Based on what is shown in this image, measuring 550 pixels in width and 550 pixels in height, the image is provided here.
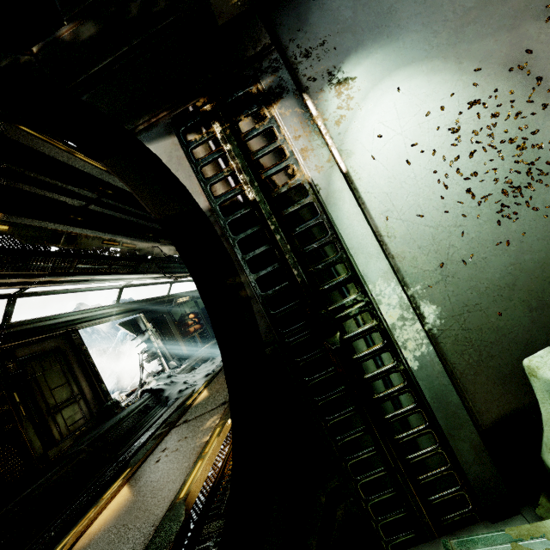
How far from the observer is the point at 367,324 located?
5.07ft

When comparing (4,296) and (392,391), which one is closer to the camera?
(392,391)

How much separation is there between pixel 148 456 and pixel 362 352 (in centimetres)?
503

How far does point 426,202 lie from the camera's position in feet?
4.92

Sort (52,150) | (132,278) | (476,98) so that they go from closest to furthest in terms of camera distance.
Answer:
(476,98), (52,150), (132,278)

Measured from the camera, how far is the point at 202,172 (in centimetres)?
164

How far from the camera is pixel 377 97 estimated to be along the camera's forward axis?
152 cm

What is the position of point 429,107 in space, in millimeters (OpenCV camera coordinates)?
(836, -906, 1491)

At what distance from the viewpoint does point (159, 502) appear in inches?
127

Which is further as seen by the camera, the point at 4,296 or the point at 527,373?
the point at 4,296

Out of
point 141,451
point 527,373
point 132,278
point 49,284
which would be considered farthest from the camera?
point 132,278

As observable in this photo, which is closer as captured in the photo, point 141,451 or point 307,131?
point 307,131

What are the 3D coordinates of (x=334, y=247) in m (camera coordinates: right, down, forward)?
(0.34, -0.15, 1.56)

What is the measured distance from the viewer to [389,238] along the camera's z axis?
1.52 meters

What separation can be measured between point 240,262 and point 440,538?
1890 millimetres

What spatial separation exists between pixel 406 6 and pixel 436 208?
1.11 m

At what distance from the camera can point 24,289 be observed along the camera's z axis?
598 centimetres

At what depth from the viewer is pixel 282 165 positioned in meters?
1.58

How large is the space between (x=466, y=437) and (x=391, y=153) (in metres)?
1.59

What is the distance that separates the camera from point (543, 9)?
1.42 m

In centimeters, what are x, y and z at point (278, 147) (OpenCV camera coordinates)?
(2, -74, 158)

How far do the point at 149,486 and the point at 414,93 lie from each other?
16.6ft

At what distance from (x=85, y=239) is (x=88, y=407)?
4.53m
